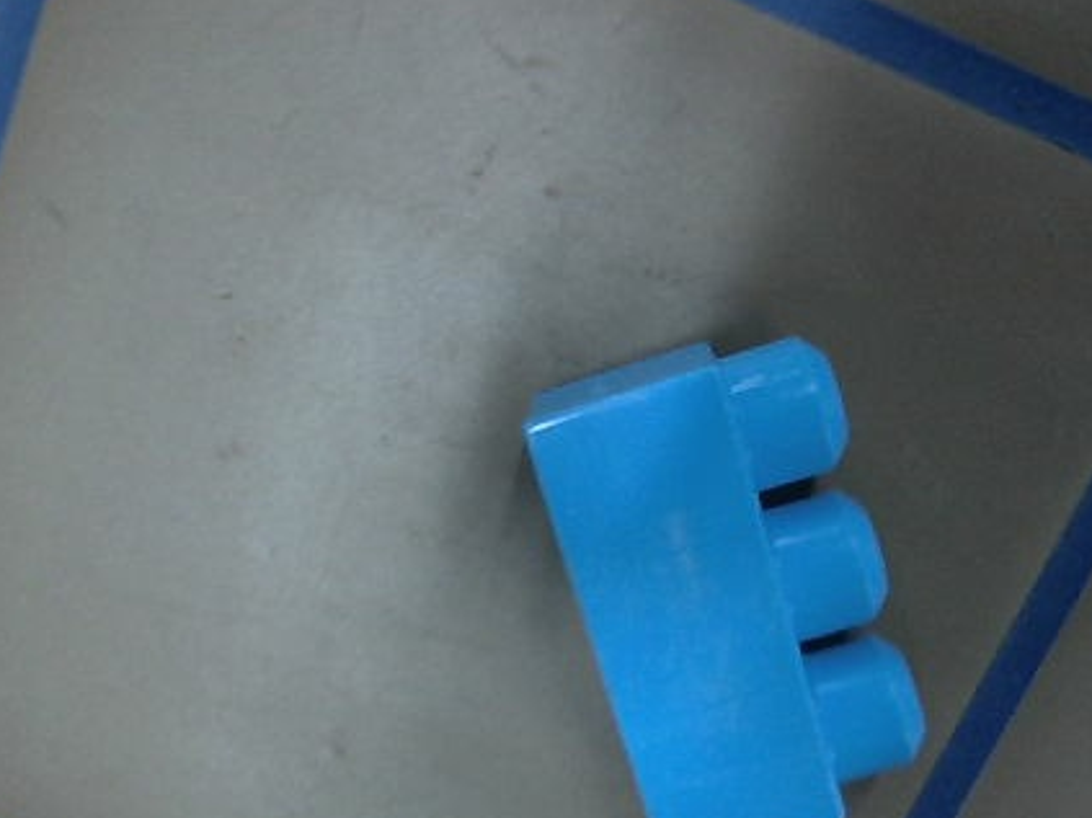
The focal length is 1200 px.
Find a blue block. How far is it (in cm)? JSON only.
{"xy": [703, 587], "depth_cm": 22.5}
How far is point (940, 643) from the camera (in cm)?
25.9
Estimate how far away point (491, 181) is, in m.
0.236
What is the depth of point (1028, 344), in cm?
24.1
